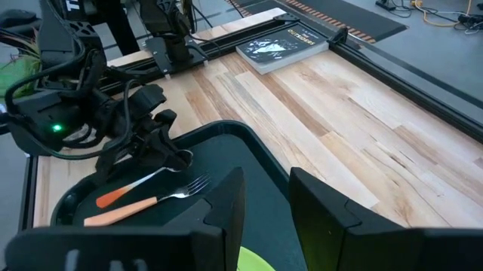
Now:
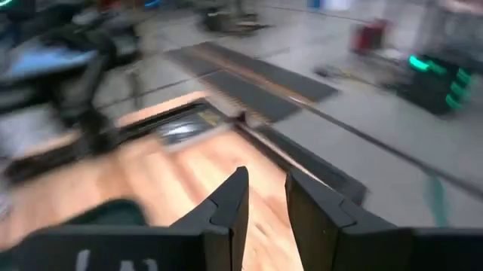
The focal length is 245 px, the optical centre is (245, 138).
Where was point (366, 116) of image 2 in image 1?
[437, 57]
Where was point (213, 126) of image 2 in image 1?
[309, 45]
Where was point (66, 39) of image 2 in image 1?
out of view
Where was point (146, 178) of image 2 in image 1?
[243, 98]
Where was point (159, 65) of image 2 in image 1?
out of view
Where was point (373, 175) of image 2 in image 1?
hidden
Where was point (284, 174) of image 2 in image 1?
[411, 102]
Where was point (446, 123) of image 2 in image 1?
out of view
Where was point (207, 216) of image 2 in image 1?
on the gripper
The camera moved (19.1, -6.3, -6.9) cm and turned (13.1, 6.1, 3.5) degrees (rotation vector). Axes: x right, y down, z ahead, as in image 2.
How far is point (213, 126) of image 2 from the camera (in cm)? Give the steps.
Match in image 1: (309, 45)
Lens distortion: small
Corrected for the turn = (309, 45) rotated by (-13.1, -6.1, -3.5) degrees = (275, 104)
Disparity in x = 275 − 213 = 62 px
Pixels from centre = 275 − 245 = 30 px
Depth = (focal length × move right − pixels from centre × move ahead) ÷ disparity = (245 × 19.1 − 30 × (-6.9)) ÷ 62 = (4679.5 − (-207)) ÷ 62 = 4886.5 ÷ 62 = 78.8 cm
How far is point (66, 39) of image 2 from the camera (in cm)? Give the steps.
Match in image 1: out of view, so can't triangulate
Depth by eye ≈ 47.4 cm
